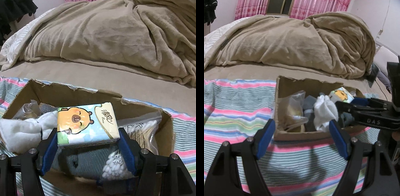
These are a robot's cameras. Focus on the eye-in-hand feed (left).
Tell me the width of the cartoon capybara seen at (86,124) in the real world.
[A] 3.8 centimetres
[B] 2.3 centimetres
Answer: A
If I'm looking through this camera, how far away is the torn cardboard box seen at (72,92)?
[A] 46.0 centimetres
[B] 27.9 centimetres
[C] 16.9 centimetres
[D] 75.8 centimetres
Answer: C
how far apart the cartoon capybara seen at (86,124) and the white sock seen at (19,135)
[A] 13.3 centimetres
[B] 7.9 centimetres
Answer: B
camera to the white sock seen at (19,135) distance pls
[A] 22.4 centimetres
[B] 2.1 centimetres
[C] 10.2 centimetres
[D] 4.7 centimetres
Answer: C
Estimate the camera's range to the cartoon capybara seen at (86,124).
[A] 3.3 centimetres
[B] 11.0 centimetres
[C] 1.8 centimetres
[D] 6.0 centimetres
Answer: B
